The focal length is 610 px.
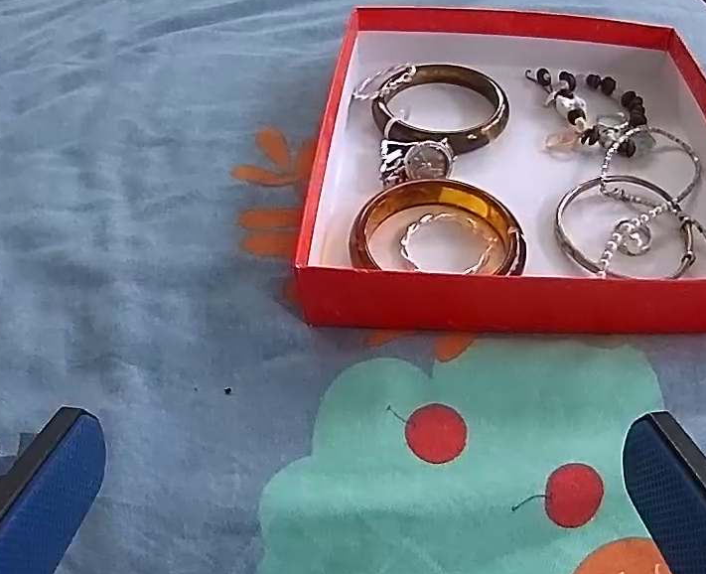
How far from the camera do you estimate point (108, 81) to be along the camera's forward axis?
0.35m

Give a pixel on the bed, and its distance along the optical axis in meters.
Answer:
(54, 156), 0.308 meters

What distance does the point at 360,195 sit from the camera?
287 mm

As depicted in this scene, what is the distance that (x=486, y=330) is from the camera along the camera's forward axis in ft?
0.77

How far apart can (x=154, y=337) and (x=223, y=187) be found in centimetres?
8.7

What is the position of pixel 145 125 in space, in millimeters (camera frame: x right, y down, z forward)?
(-117, -89, 322)

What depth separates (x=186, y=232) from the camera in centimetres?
26.9

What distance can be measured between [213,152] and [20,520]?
25.3cm

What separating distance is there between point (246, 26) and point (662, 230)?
1.007 feet

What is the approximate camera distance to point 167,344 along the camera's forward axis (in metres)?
0.24

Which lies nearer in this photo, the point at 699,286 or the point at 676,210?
the point at 699,286

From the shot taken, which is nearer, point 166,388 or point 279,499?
point 279,499

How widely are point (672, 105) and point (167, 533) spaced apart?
0.34m

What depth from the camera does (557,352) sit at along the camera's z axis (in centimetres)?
22.4

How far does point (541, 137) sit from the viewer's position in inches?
12.35

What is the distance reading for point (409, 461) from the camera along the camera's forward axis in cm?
19.9

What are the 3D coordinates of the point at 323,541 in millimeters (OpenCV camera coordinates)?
(-10, 82, 185)

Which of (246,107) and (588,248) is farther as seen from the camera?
(246,107)

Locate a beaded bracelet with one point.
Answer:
(590, 101)
